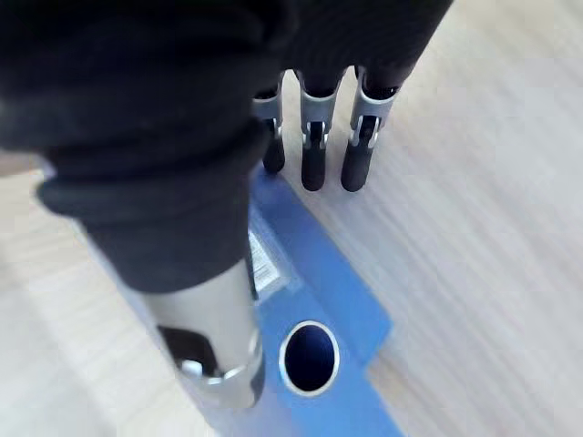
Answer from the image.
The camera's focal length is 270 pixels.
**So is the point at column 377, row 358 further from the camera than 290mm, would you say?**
No

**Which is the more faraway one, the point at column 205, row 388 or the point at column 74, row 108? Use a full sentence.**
Between the point at column 74, row 108 and the point at column 205, row 388, the one that lies farther from the camera is the point at column 205, row 388.

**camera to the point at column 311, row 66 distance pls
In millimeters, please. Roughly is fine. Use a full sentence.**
The scene depth at the point at column 311, row 66 is 72mm.

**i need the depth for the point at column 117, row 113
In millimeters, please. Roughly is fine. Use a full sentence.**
In this image, the depth of the point at column 117, row 113 is roughly 38mm.

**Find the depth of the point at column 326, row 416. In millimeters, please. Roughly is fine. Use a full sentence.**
The point at column 326, row 416 sits 117mm from the camera.

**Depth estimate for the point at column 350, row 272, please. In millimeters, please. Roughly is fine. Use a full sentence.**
The point at column 350, row 272 sits 157mm from the camera.

